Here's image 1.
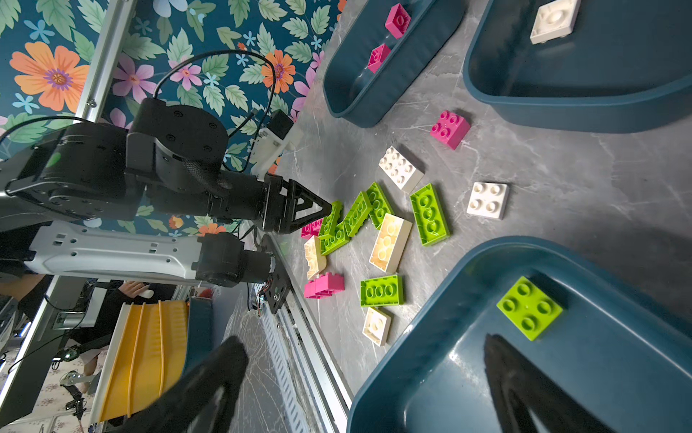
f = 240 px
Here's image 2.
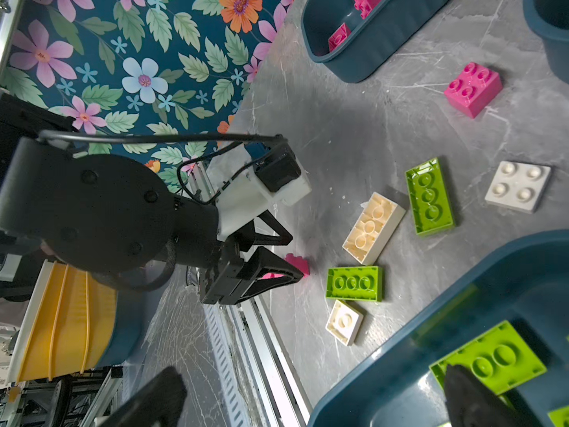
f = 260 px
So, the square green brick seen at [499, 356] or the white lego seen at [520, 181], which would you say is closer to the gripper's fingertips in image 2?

square green brick

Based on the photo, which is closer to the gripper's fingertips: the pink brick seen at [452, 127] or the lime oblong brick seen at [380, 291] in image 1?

lime oblong brick

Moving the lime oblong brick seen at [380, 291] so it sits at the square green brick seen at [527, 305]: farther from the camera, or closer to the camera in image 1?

closer

